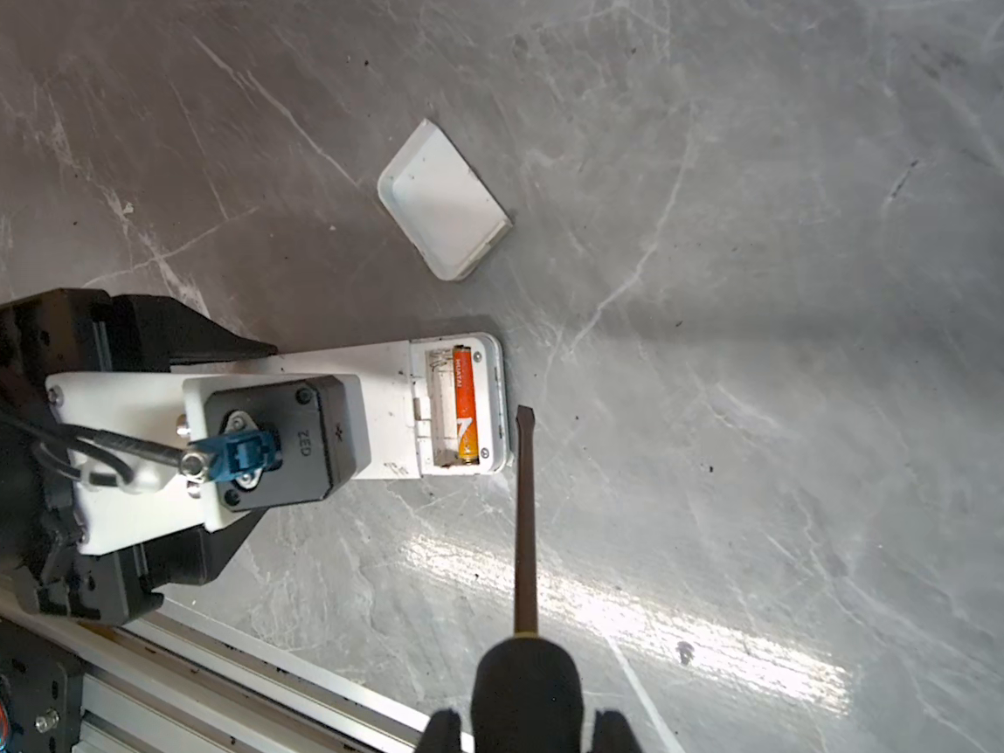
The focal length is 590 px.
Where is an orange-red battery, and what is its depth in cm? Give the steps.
Pixel: (461, 353)
Edge pixels: (463, 346), (468, 463)
Span in pixels = √((468 - 463)² + (463 - 346)²) = 117 px
Actual span ≈ 4.6 cm
Distance from the camera = focal length · actual span / span in pixels = 590 · 4.6 / 117 = 23.2 cm
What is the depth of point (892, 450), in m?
0.201
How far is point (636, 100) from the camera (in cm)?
22.3
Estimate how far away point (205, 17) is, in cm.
29.4
